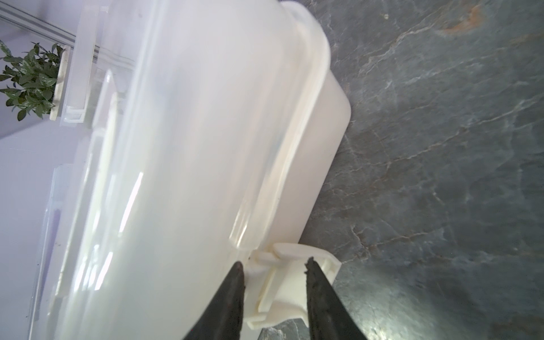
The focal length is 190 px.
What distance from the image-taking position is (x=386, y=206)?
0.410ft

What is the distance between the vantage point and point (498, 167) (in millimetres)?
96

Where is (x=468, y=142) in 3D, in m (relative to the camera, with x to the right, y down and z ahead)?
(0.107, -0.012, 0.105)

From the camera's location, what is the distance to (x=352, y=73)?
149mm

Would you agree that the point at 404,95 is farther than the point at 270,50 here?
Yes

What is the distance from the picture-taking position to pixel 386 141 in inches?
5.08

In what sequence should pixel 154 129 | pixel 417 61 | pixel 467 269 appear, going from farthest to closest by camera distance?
pixel 417 61 > pixel 467 269 > pixel 154 129

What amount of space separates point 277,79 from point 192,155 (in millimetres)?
40

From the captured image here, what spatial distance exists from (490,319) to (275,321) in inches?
4.23

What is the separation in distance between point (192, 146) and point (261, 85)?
0.031 meters

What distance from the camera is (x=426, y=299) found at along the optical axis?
107mm

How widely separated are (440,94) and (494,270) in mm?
91

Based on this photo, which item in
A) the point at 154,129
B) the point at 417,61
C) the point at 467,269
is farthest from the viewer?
the point at 417,61

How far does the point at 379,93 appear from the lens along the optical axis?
13.5 centimetres

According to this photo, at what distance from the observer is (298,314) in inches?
4.92

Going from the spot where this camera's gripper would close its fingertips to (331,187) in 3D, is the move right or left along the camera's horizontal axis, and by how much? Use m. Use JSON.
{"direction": "right", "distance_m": 0.046}

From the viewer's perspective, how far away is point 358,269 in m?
0.131

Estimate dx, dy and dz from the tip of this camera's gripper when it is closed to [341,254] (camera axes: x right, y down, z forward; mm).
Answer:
(50, 9, 43)

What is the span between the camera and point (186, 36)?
5.6cm

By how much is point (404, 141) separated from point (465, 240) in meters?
0.059

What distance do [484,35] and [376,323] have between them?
0.556 ft

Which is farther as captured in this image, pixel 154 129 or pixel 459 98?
pixel 459 98

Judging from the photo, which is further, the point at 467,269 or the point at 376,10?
the point at 376,10

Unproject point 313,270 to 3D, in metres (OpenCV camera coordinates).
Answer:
(0.019, 0.045, 0.088)

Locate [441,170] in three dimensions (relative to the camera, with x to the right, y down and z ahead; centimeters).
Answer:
(9.8, 0.2, 11.0)

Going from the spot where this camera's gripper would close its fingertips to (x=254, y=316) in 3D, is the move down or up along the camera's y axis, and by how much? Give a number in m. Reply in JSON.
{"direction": "down", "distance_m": 0.027}

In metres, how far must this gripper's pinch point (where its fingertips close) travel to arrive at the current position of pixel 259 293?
0.017
